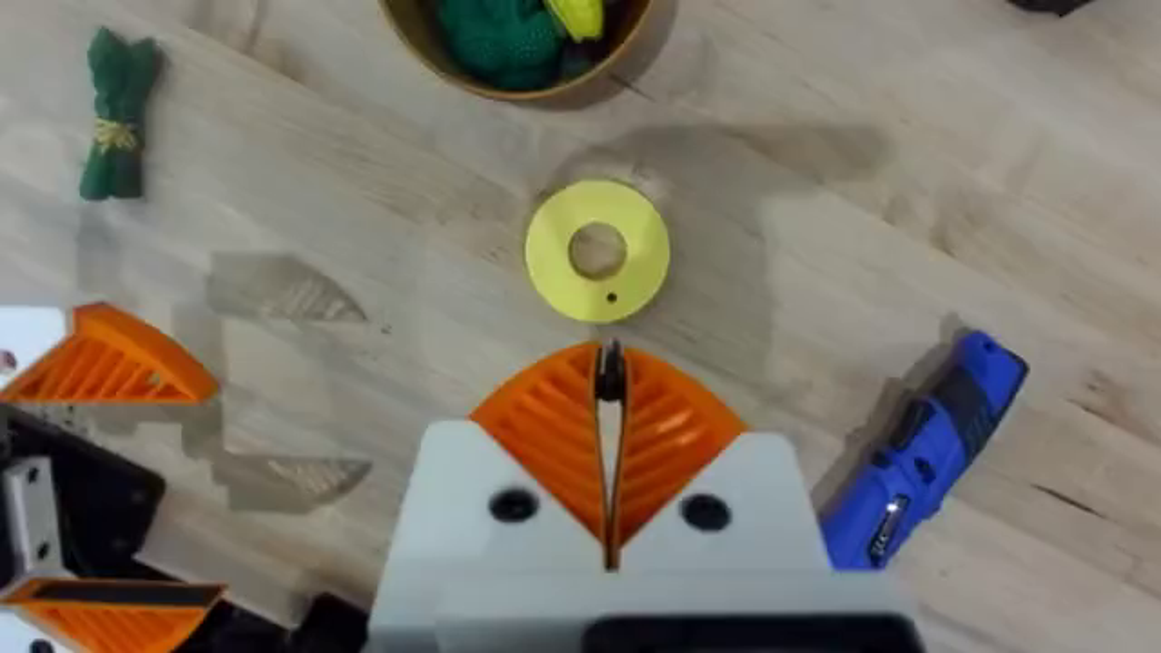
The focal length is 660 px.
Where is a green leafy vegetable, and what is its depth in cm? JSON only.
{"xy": [118, 111], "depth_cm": 39.4}
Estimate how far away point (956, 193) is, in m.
0.411
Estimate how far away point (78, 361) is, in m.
0.265
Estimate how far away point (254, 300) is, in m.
0.435
